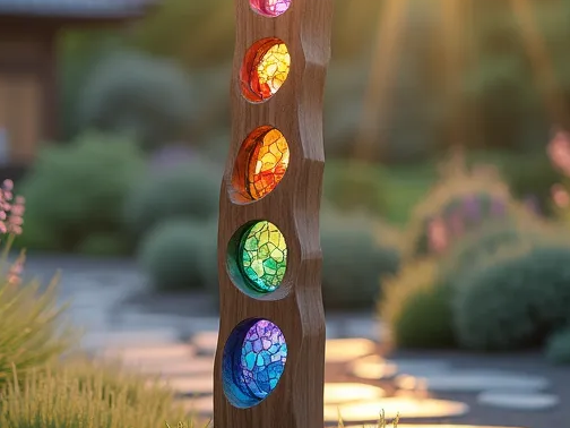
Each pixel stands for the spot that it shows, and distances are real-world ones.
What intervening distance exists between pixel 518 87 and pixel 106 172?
53.5 ft

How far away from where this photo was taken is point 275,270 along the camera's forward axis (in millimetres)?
3577

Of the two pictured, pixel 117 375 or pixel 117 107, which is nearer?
pixel 117 375

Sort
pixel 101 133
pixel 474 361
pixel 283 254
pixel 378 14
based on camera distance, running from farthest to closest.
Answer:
1. pixel 378 14
2. pixel 101 133
3. pixel 474 361
4. pixel 283 254

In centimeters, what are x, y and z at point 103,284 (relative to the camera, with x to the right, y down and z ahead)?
(-172, 67, 1198)

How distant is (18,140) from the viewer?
20.4 m

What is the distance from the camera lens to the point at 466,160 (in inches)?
1146

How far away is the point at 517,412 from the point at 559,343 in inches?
63.5

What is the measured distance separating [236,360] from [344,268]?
646 cm

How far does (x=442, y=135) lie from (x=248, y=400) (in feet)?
92.5

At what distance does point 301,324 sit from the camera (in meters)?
3.46

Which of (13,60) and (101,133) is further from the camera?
(101,133)

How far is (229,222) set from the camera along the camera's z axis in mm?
3619

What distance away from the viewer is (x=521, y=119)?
3117 cm

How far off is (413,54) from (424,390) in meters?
26.4

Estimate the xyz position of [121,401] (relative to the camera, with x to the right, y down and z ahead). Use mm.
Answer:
(-526, 602, 4071)

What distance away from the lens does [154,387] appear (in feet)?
14.8

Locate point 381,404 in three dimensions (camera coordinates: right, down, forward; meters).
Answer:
(0.43, 0.84, 5.64)

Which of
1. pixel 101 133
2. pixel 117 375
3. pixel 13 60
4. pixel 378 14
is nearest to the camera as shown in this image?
pixel 117 375

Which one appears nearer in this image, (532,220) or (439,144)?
(532,220)

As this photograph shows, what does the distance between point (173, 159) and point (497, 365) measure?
382 inches

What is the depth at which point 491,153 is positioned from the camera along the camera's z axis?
30.5m

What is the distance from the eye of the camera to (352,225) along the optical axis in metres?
10.3
